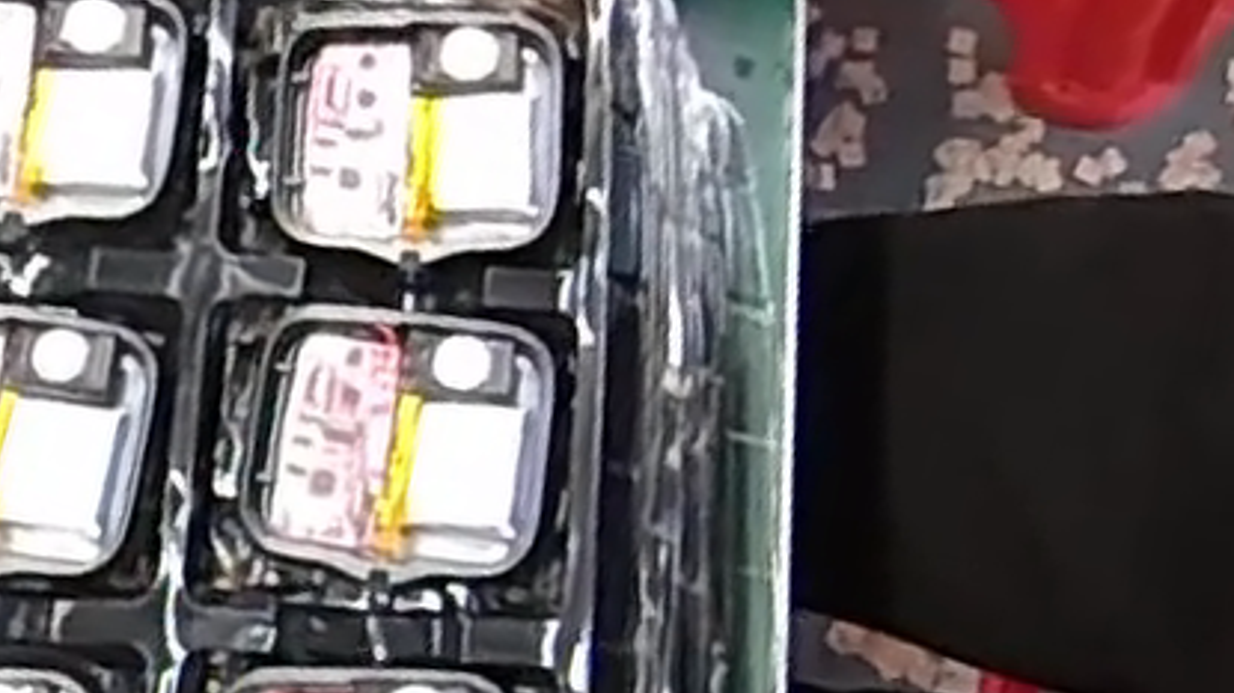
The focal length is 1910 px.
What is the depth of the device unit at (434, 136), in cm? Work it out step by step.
Edge pixels: (274, 138), (561, 138)
Physical size ~ 4.2 cm
Size in pixels = 561 - 274 = 287 px
Distance from the camera = focal length * physical size / size in pixels = 1910 * 4.2 / 287 = 28.0 cm
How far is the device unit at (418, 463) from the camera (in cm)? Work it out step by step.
Edge pixels: (249, 449), (549, 449)
Physical size ~ 4.3 cm
Size in pixels = 549 - 249 = 300 px
Distance from the camera = focal length * physical size / size in pixels = 1910 * 4.3 / 300 = 27.4 cm
